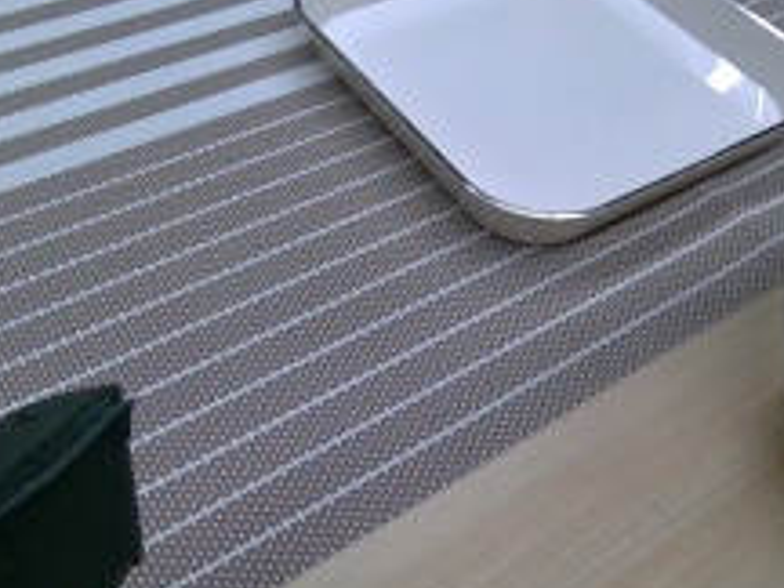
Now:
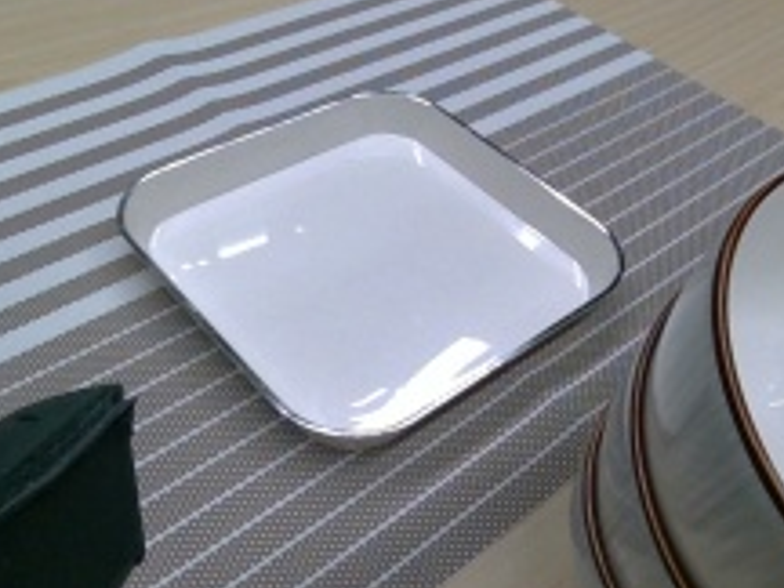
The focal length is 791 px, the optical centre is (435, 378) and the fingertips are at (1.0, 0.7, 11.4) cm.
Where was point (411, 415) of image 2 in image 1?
[596, 209]
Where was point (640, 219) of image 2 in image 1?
out of view
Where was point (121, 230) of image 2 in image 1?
[300, 17]
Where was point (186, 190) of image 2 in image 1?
out of view
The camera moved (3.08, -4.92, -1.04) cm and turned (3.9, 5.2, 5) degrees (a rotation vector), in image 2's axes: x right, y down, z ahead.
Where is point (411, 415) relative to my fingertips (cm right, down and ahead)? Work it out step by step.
In image 1: (596, 209)
Lens distortion: small
With the camera's turn undone = (596, 209) rotated by (-3.9, -5.2, -5) degrees = (508, 257)
Shift in y = 257 − 415 = -158 px
Pixels from centre = 257 − 378 = -121 px
Depth = (focal length × move down − pixels from centre × move ahead) ÷ shift = (791 × (-4.92) − (-121) × (-1.04)) ÷ (-158) = (-3891.72 − 125.84) ÷ (-158) = -4017.56 ÷ (-158) = 25.4 cm
Right of the camera = (x − centre x) × depth ÷ focal length = (411 − 435) × 25.4 ÷ 791 = -0.8 cm
Down from the camera = (y − centre y) × depth ÷ focal length = (415 − 378) × 25.4 ÷ 791 = 1.2 cm
Offset = (right, down, depth) − fingertips = (-0.8, 1.2, 25.4) − (1.0, 0.7, 11.4) = (-1.8, 0.5, 14.0) cm
Between the fingers? no
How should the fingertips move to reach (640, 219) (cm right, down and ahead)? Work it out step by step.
In image 1: out of view, so can't triangulate
Depth ≈ 34.7 cm
Right of the camera = (x − centre x) × depth ÷ focal length = (640 − 435) × 34.7 ÷ 791 = 9.0 cm
Down from the camera = (y − centre y) × depth ÷ focal length = (219 − 378) × 34.7 ÷ 791 = -7.0 cm
Offset = (right, down, depth) − fingertips = (9.0, -7.0, 34.7) − (1.0, 0.7, 11.4) = (8.0, -7.7, 23.3) cm
Between the fingers? no
